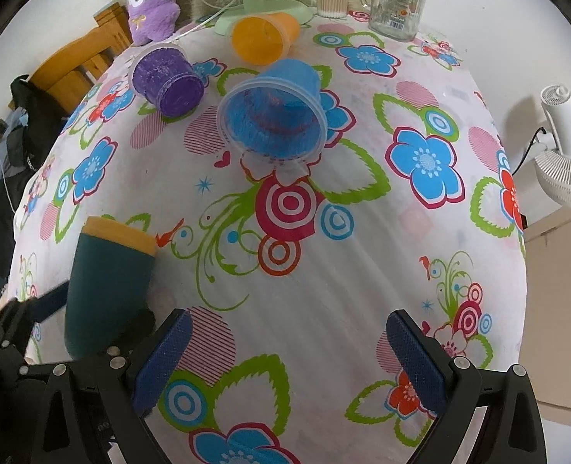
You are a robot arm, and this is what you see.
- Euclidean distance the blue cup @ [273, 112] to the spot at [187, 430]: 0.28 m
- the purple cup @ [167, 82] distance from the flowered tablecloth @ [367, 249]: 0.24 m
- the purple cup @ [167, 82] z-depth: 0.18 m
- the flowered tablecloth @ [367, 249] observed depth: 0.16 m
- the spot at [213, 432]/the blue cup @ [273, 112] closer to camera: the spot at [213, 432]
- depth of the spot at [187, 430]: 0.13 m
